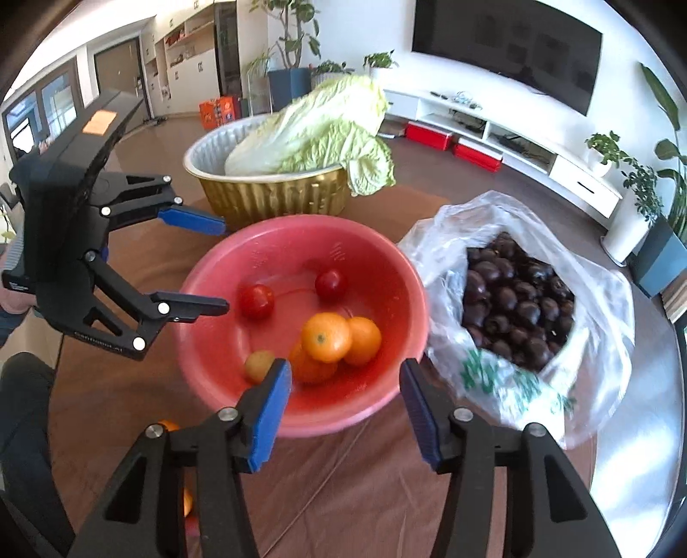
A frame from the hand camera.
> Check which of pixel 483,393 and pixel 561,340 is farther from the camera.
pixel 561,340
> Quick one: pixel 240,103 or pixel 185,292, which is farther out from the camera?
pixel 240,103
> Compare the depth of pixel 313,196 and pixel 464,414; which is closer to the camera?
pixel 464,414
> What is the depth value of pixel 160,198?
about 15.4 centimeters
